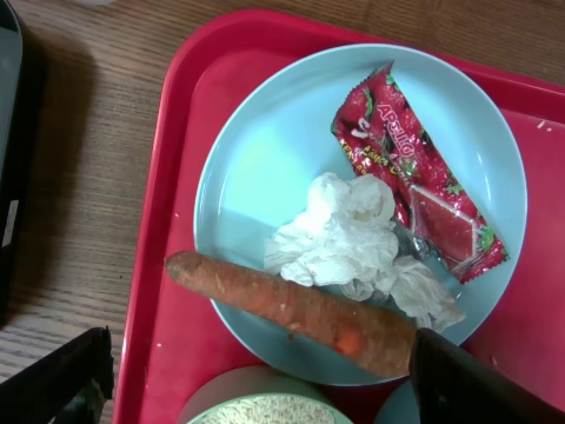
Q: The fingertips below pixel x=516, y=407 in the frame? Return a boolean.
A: False.
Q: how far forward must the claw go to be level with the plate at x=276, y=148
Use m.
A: It's 0.131 m.
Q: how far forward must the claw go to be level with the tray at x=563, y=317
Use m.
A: It's 0.126 m.
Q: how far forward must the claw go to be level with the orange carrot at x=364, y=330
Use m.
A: It's 0.076 m.
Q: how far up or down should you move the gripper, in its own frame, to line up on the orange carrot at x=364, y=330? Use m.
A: Go 0.065 m down.
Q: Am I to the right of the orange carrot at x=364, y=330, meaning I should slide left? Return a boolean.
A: False
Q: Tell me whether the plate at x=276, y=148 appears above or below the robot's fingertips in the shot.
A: The plate at x=276, y=148 appears above the robot's fingertips in the shot.
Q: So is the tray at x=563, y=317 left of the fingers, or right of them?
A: For the tray at x=563, y=317, it's right.
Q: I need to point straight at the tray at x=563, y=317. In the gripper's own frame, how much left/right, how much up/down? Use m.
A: Move the gripper 0.200 m right and 0.101 m down.
